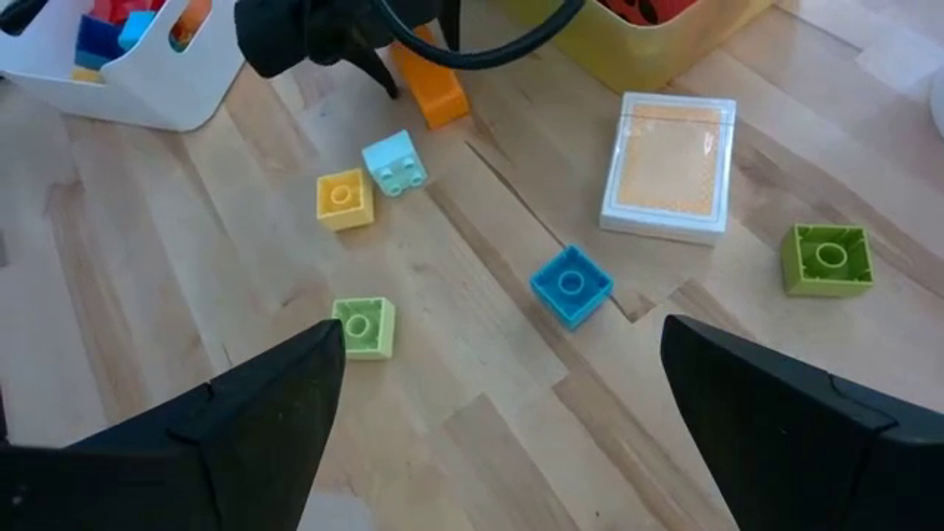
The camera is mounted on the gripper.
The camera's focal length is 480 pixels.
Q1. To grab the blue block near (571, 285), do I steer left or right?
A1. Right

Q2. To grab the light-blue block near (394, 164), do I steer left or right?
A2. Left

Q3. To grab the green block near (823, 250), do I steer left or right?
A3. Right

Q4. To grab the yellow block near (345, 191), do I steer left or right?
A4. Left

Q5. How far back from the lens is the yellow block near (345, 191)?
A5. 31.5 centimeters

Q6. How far forward, along the gripper's axis, is the light-blue block near (394, 164) from the tips of the jaws?
A6. 21.2 centimeters

